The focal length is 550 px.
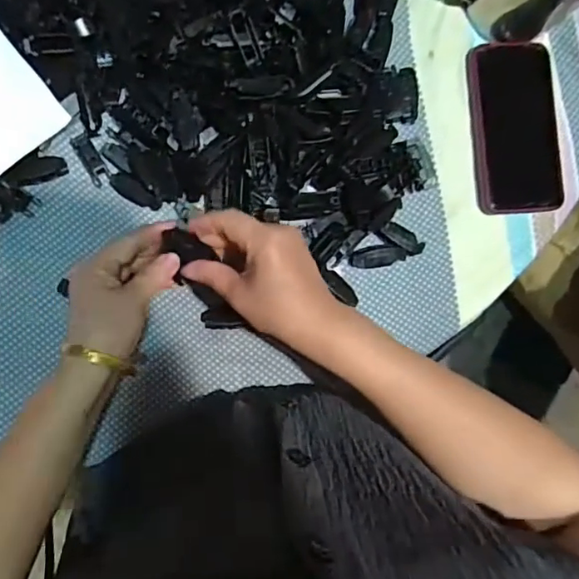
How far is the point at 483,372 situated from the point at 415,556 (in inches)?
51.54

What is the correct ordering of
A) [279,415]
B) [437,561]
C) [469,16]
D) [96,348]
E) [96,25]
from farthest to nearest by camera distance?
[469,16], [96,25], [279,415], [96,348], [437,561]

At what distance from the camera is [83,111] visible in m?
0.461

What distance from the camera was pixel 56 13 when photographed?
44.1 centimetres

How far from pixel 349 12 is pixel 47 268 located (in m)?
0.368

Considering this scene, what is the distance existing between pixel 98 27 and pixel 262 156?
0.176 meters

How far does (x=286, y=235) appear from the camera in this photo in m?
0.370

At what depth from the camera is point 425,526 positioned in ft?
0.897

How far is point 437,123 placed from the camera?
552 millimetres

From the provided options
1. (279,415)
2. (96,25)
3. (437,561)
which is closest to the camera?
(437,561)

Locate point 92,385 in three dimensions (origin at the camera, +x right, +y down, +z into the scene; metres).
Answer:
(-0.131, 0.064, 0.350)

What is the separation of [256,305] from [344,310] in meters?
0.062

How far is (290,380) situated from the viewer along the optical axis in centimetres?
50.0

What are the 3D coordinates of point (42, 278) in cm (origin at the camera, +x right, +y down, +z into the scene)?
(-22.4, -1.0, 47.4)

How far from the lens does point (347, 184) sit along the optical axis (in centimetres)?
50.5

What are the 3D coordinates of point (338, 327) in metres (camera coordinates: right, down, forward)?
(0.033, 0.026, 0.384)

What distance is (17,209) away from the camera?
18.07 inches

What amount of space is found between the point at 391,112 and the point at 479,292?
7.49 inches

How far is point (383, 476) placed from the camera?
324 mm

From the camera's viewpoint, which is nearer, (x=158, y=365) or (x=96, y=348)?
(x=96, y=348)

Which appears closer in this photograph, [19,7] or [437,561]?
[437,561]

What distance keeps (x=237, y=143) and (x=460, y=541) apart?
338mm

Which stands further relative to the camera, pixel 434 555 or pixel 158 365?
pixel 158 365
